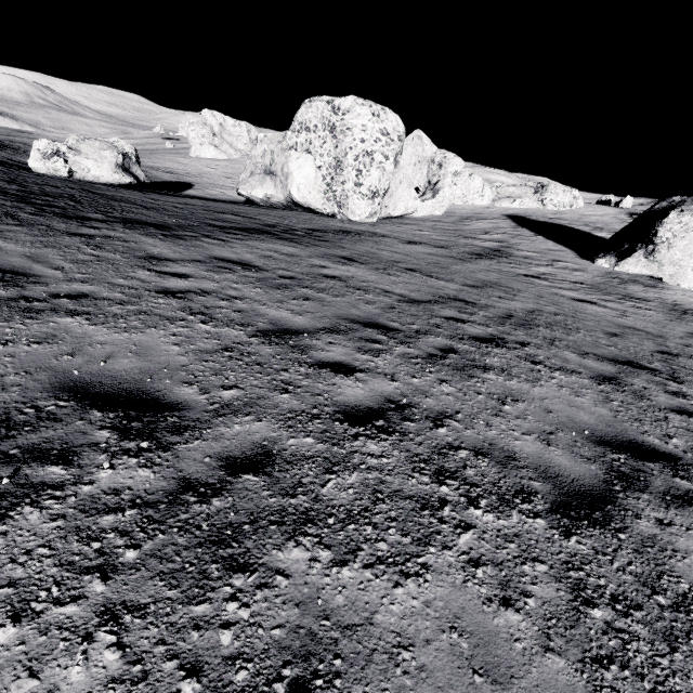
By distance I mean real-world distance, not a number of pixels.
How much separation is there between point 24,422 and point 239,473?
1.76 m

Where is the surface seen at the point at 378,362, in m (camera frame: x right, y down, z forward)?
(0.46, 0.23, 5.01)

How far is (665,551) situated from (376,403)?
109 inches

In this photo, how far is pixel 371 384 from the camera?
4383mm

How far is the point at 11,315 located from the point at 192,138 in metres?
69.2

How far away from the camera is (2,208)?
8797 millimetres

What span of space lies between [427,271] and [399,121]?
1646cm

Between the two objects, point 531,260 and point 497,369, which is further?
point 531,260

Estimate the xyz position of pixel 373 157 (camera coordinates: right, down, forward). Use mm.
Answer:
(1686, -12005, 22016)

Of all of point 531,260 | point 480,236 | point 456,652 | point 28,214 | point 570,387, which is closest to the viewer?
point 456,652

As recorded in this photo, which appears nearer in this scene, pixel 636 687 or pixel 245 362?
pixel 636 687

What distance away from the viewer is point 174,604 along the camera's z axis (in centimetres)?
186

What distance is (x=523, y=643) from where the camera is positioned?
2.03 m

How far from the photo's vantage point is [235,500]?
2.49 m

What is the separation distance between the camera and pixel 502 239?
24375 mm

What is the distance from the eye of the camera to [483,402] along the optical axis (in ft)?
15.0

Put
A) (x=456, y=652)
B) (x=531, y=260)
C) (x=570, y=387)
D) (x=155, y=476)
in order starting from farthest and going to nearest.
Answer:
(x=531, y=260), (x=570, y=387), (x=155, y=476), (x=456, y=652)

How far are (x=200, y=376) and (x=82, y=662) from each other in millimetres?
2509

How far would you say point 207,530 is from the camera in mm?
2258

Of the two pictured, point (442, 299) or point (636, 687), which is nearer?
point (636, 687)

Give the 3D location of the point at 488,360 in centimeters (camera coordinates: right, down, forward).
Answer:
(245, 23, 596)

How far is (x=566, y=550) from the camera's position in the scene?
2688mm

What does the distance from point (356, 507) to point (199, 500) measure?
114 cm
